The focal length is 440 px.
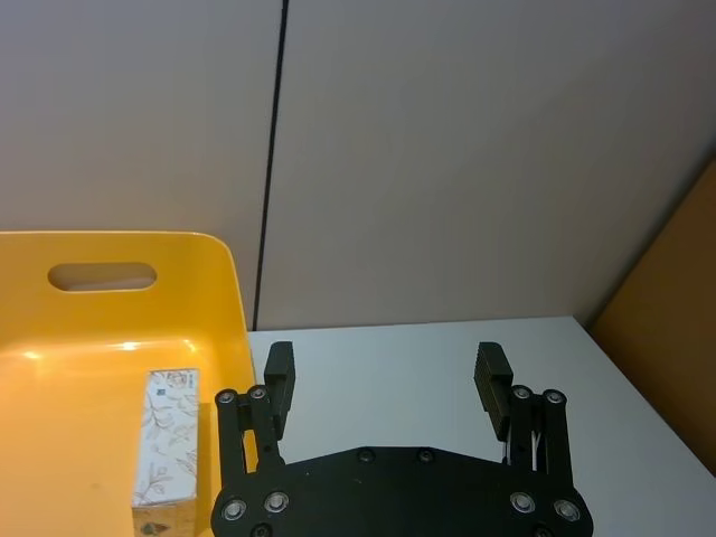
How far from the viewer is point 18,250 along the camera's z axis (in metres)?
0.329

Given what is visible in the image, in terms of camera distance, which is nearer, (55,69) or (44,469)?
(55,69)

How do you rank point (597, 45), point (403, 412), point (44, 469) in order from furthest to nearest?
point (403, 412)
point (597, 45)
point (44, 469)

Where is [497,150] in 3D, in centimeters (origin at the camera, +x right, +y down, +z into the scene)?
(12.2, -10.5, 39.0)

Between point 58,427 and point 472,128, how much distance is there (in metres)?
0.409

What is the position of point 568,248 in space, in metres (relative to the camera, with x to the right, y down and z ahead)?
(0.237, -0.022, 0.498)

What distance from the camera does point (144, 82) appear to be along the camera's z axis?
0.288 m

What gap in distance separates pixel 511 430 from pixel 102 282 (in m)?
0.361

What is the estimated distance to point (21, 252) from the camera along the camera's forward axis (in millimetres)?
331

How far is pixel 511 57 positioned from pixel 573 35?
0.169 feet

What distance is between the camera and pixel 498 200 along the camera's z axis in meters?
0.428

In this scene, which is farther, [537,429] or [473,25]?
[473,25]

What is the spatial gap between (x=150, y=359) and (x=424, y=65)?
0.344m

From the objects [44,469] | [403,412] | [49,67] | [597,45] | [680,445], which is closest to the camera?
[49,67]

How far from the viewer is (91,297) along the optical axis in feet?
1.218

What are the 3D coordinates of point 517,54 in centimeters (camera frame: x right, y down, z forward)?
(12.2, -16.6, 33.8)

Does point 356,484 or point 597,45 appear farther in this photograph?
point 597,45

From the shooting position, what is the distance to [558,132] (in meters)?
0.394

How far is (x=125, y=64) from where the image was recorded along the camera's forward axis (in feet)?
0.914

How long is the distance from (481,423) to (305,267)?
226 millimetres

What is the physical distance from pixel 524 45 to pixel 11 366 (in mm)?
489

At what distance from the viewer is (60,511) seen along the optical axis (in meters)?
0.296

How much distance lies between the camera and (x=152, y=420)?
11.26 inches
